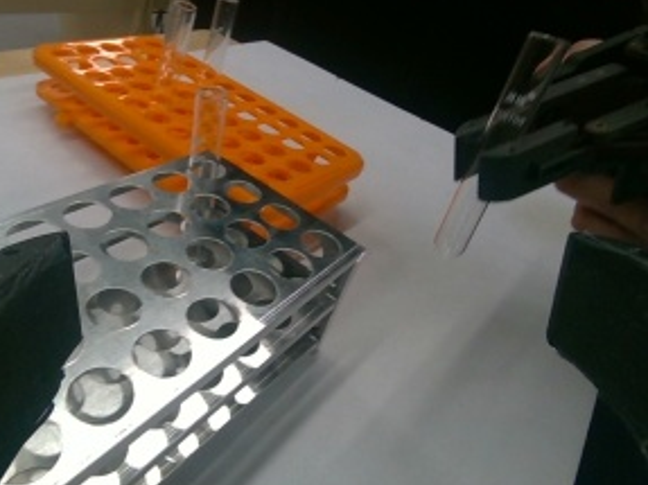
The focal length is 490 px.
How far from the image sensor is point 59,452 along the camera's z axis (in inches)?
4.69

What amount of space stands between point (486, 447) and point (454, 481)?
30 mm

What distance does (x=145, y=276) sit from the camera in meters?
0.173

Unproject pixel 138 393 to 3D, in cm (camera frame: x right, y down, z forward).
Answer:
(-5.4, 4.4, 13.7)

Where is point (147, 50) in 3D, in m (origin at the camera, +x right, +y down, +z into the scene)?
(-0.152, -0.166, 0.405)

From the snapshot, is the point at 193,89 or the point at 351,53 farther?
the point at 351,53

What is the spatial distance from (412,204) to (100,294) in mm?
313

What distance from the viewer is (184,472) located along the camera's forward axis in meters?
0.195

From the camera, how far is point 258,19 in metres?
1.278

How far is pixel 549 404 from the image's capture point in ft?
0.957

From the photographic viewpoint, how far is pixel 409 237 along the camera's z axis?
15.30 inches

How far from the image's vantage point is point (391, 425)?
0.247 metres

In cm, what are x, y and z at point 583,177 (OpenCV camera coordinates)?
(13.2, -3.4, 27.0)

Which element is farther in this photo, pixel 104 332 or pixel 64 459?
pixel 104 332

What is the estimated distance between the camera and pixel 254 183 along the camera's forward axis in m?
0.243

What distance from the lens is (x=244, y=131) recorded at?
0.342 metres

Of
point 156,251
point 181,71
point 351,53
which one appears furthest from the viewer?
point 351,53

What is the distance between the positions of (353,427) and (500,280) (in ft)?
0.617

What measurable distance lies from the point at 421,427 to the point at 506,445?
4.6 centimetres

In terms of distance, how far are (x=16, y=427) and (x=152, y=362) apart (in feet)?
0.271

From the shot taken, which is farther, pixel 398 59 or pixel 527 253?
pixel 398 59

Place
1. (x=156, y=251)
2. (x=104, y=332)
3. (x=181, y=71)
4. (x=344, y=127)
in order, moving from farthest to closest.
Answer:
(x=344, y=127) → (x=181, y=71) → (x=156, y=251) → (x=104, y=332)

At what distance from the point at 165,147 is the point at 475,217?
18.6 centimetres
